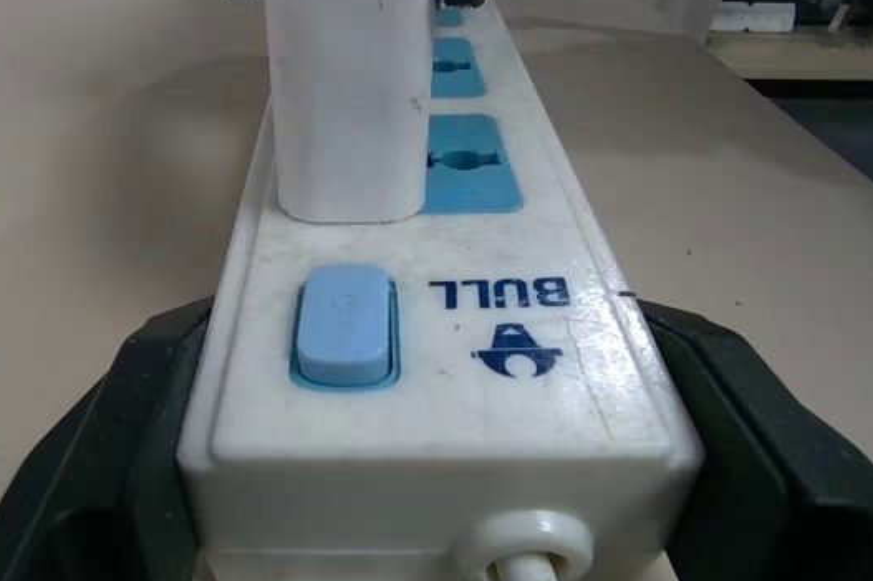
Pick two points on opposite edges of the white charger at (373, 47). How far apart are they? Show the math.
Physical span ~ 2.2 cm
Opposite edges: (267, 47), (433, 47)
Apparent span = 433 - 267 = 166 px
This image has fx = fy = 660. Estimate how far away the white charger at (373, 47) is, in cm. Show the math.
Distance = focal length * physical span / apparent span = 660 * 2.2 / 166 = 8.7 cm
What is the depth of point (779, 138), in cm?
19.4
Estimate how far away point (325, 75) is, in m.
0.08
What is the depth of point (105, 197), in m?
0.16
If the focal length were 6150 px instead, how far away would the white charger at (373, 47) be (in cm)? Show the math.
Distance = focal length * physical span / apparent span = 6150 * 2.2 / 166 = 81.5 cm
